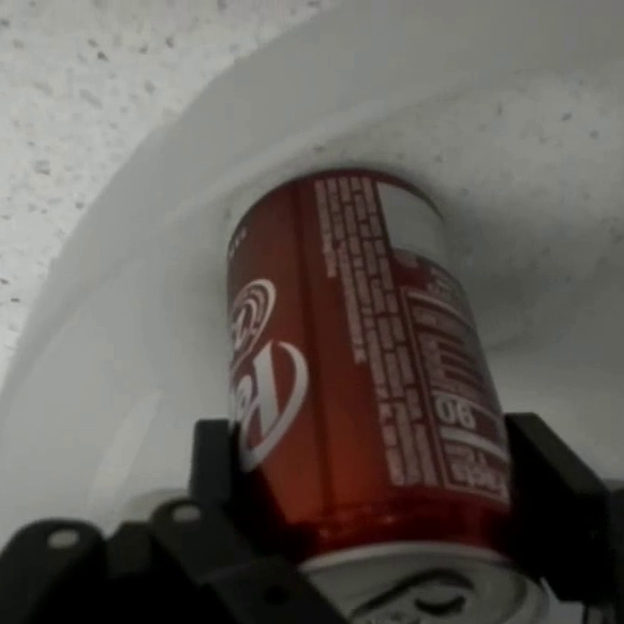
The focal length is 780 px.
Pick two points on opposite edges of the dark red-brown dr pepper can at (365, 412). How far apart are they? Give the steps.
Physical size ~ 5.2 cm
Edges: (237, 443), (492, 383)
Size in the image = sqrt((492 - 237)**2 + (443 - 383)**2) = 262 px
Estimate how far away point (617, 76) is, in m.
0.176
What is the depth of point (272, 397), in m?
0.152
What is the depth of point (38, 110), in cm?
17.9
